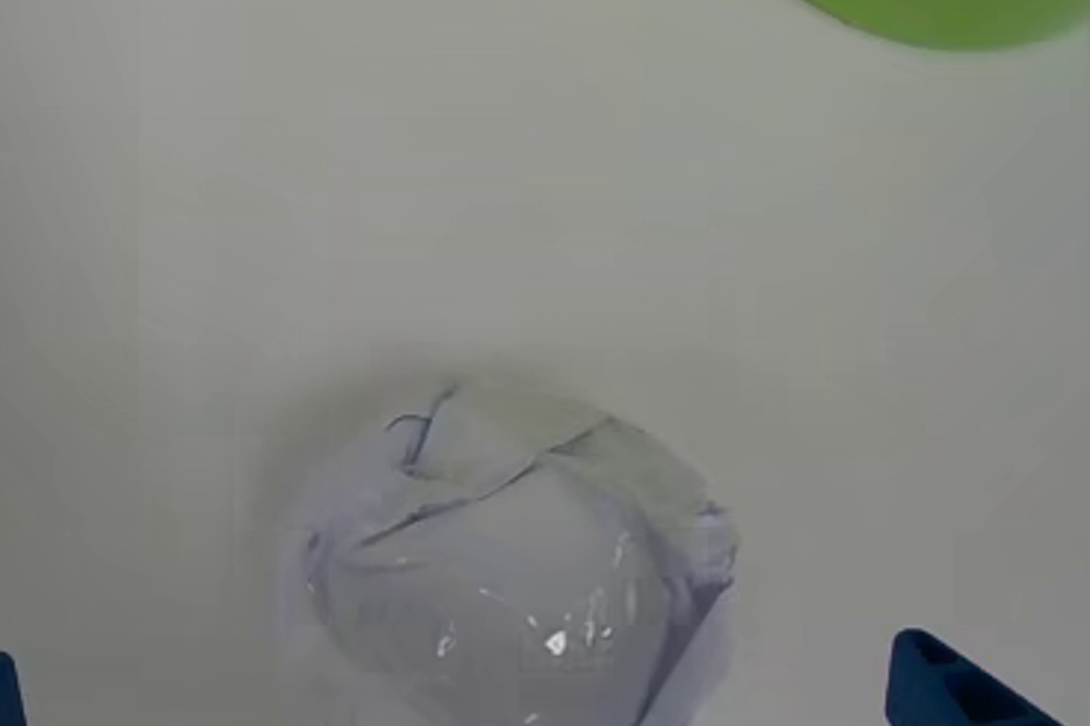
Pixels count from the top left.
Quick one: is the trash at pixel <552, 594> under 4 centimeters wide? No
